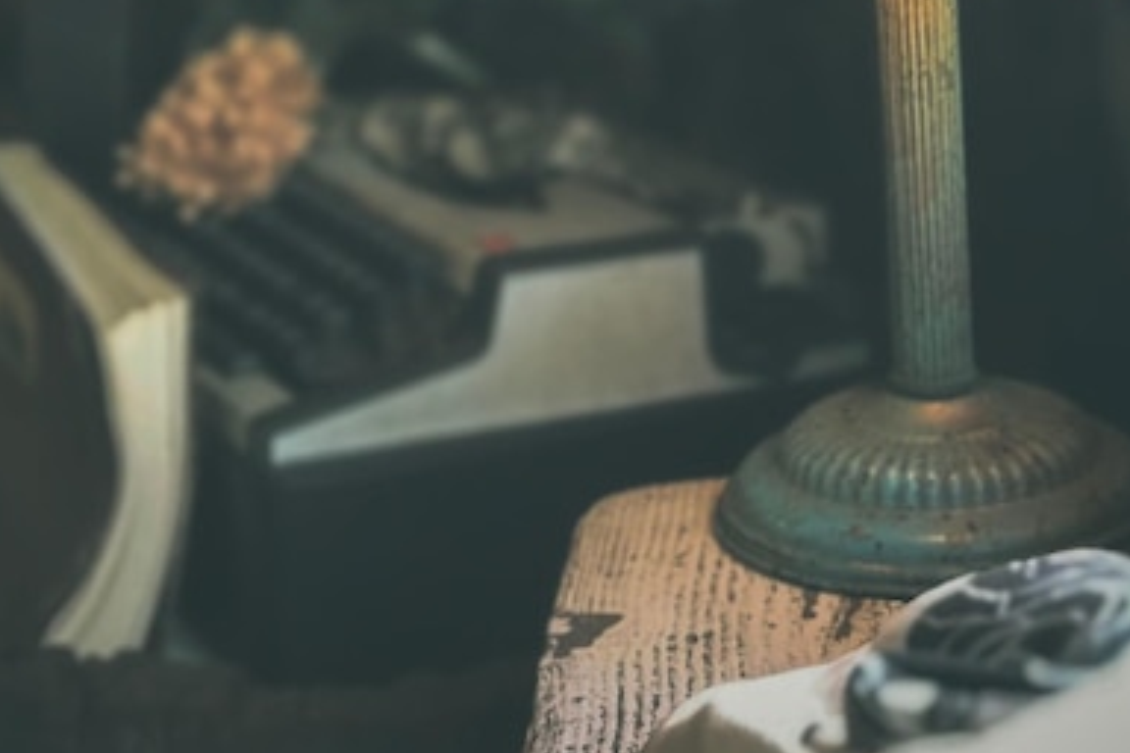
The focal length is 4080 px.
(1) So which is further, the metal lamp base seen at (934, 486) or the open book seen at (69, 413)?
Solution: The open book
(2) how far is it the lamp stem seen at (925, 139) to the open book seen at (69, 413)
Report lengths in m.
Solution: 0.52 m
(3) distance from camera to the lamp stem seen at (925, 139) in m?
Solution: 1.50 m
